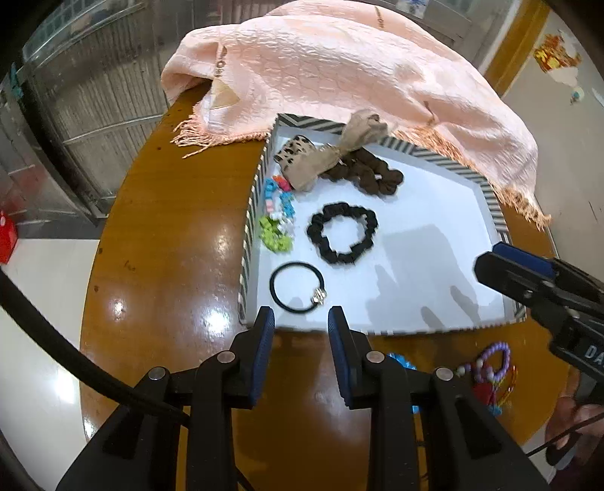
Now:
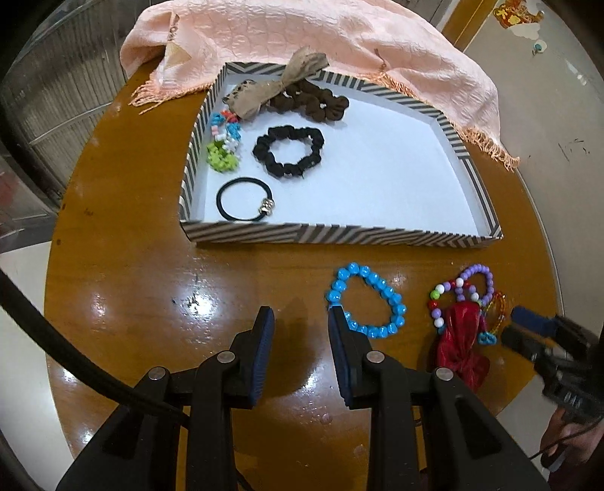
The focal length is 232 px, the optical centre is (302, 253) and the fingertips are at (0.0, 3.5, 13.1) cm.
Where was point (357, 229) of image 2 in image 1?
[402, 334]
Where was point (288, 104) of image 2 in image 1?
[343, 173]
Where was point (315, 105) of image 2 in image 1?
[369, 178]
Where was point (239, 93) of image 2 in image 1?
[293, 156]
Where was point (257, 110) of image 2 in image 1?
[313, 183]
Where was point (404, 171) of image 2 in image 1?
[446, 251]
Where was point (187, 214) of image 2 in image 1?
[245, 307]
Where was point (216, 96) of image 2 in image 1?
[269, 157]
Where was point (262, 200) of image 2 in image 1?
[315, 289]
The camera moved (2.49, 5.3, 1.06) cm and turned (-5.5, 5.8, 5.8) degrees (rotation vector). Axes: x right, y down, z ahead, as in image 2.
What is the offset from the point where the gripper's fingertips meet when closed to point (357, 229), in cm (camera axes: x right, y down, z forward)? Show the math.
In image 1: (402, 334)
Lens distortion: too large to triangulate
Estimated depth ≈ 15.4 cm
Right of the camera = (x - centre x) * depth / focal length = (357 - 302) * 15.4 / 232 = 3.7 cm
Down from the camera = (y - centre y) * depth / focal length = (229 - 253) * 15.4 / 232 = -1.6 cm
From the fingertips = (right, down, depth) - fingertips = (3.7, -1.6, 15.4) - (0.0, 3.5, 13.1) = (3.7, -5.1, 2.3) cm
Between the fingers? no
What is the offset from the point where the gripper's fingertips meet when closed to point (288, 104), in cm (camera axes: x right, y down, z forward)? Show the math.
In image 1: (343, 173)
Lens distortion: too large to triangulate
Estimated depth ≈ 21.4 cm
Right of the camera ≈ -1.5 cm
Down from the camera ≈ -16.1 cm
From the fingertips = (right, down, depth) - fingertips = (-1.5, -16.1, 21.4) - (0.0, 3.5, 13.1) = (-1.5, -19.6, 8.3) cm
Between the fingers? no
